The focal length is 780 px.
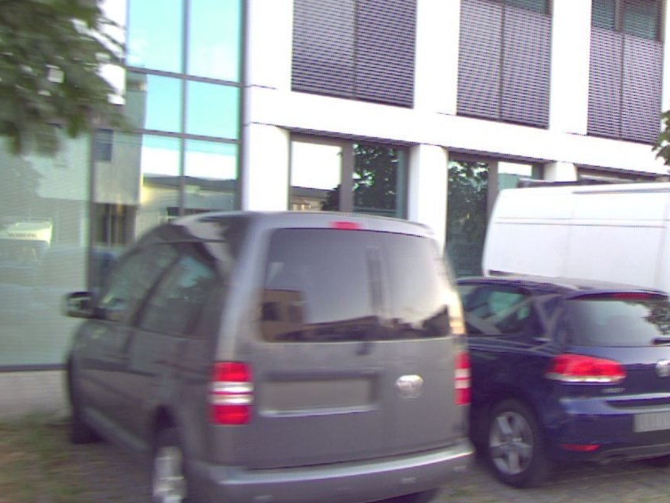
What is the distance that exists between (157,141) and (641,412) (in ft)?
25.4

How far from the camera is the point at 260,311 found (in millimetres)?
4126

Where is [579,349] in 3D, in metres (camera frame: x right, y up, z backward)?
(1.70, -0.65, -5.27)

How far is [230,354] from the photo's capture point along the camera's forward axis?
3954mm

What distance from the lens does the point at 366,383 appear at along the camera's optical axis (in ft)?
13.8

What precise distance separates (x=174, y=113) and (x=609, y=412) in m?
7.68

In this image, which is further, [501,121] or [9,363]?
[501,121]

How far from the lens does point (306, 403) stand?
13.0 ft

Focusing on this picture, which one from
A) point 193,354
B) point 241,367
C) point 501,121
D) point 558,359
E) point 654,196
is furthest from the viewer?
point 501,121

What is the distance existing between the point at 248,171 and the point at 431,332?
7149mm

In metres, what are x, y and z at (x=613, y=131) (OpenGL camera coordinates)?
(5.14, 2.14, -14.15)

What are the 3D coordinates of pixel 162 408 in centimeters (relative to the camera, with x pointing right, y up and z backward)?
(-100, -89, -469)

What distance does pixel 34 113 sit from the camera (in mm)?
4857

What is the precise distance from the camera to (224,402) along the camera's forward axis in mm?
3882

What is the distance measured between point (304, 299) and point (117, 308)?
263 centimetres

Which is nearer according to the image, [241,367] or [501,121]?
[241,367]

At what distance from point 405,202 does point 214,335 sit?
879 cm

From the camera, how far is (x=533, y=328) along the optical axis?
560cm

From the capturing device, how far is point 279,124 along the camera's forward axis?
1151 centimetres

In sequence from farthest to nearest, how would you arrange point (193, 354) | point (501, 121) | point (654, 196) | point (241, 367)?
point (501, 121), point (654, 196), point (193, 354), point (241, 367)

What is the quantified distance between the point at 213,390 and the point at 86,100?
9.99 feet

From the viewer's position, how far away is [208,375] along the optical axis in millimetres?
3947

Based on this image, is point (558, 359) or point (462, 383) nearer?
point (462, 383)
